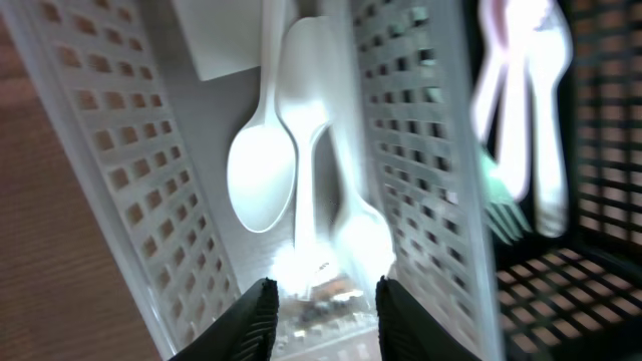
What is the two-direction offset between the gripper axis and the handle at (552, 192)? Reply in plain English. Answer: Aligning the claw with the handle at (552, 192) in gripper coordinates takes 152 millimeters right and 28 millimeters down.
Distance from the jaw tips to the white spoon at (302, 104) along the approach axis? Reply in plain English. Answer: Ignoring sideways offset, the white spoon at (302, 104) is ahead of the fingertips along the tool axis by 107 millimeters.
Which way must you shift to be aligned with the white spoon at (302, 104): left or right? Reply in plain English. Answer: To grasp the white spoon at (302, 104), the jaws have to slide left.
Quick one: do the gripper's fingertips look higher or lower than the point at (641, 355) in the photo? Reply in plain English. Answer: In the photo, the gripper's fingertips appear higher than the point at (641, 355).
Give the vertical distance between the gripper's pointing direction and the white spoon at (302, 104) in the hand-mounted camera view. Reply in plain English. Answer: In the gripper's own frame, the white spoon at (302, 104)'s up/down displacement from the approach line is 31 millimeters up.
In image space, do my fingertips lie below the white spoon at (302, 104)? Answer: Yes.
